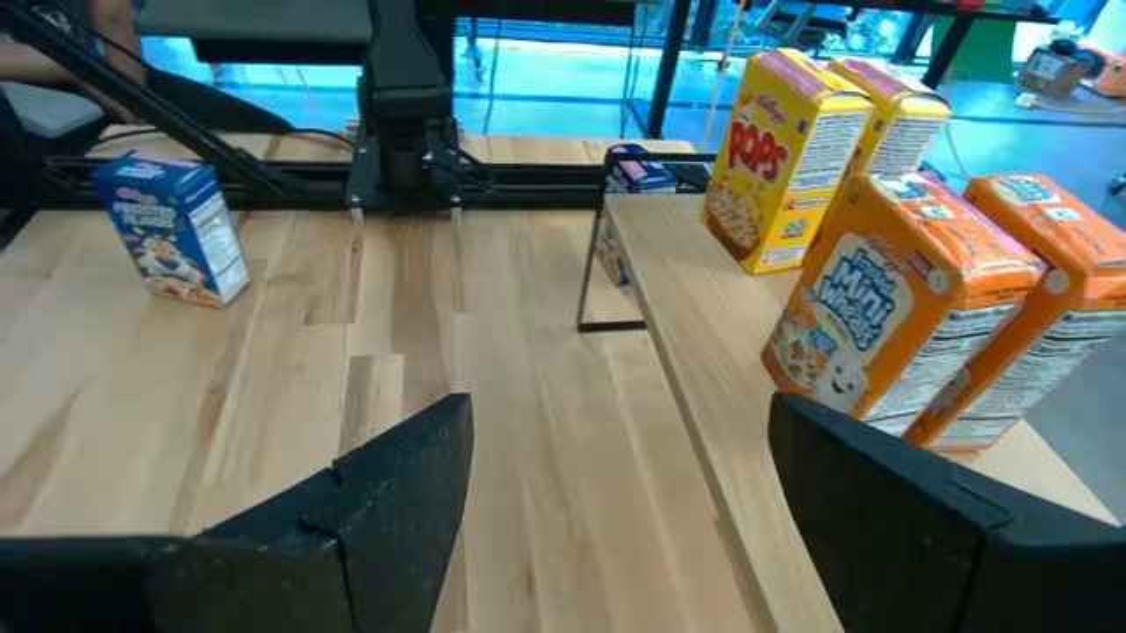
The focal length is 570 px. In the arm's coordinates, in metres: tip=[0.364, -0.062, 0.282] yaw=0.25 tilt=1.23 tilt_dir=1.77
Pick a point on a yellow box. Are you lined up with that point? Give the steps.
Yellow box: pixel (912, 111)
Spot straight below the gripper: below the picture
Gap right in the picture ≈ 0.185 m
Gap up in the picture ≈ 0.248 m
Picture right, in the arm's axes = (cos(yaw), sin(yaw)) = (cos(0.25), sin(0.25)) = (0.969, 0.247)
Picture up, in the arm's axes = (-sin(yaw), cos(yaw)) = (-0.247, 0.969)
Move = gap right × picture right + gap up × picture up = 0.185 × (0.969, 0.247) + 0.248 × (-0.247, 0.969) = (0.118, 0.286) m
New position = tip + move = (0.364, -0.062) + (0.118, 0.286) = (0.482, 0.224) m
Distance to move = √(0.118² + 0.286²) = 0.309 m
Lined up (within 0.02 m)? 0.309 ≥ 0.02, so no
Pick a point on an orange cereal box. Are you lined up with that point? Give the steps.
Orange cereal box: pixel (917, 278)
Spot straight below the gripper: below the picture
Gap right in the picture ≈ 0.131 m
Gap up in the picture ≈ 0.108 m
Picture right, in the arm's axes = (cos(yaw), sin(yaw)) = (cos(0.25), sin(0.25)) = (0.969, 0.247)
Picture up, in the arm's axes = (-sin(yaw), cos(yaw)) = (-0.247, 0.969)
Move = gap right × picture right + gap up × picture up = 0.131 × (0.969, 0.247) + 0.108 × (-0.247, 0.969) = (0.100, 0.137) m
New position = tip + move = (0.364, -0.062) + (0.100, 0.137) = (0.464, 0.075) m
Distance to move = √(0.100² + 0.137²) = 0.170 m
Lined up (within 0.02 m)? 0.170 ≥ 0.02, so no
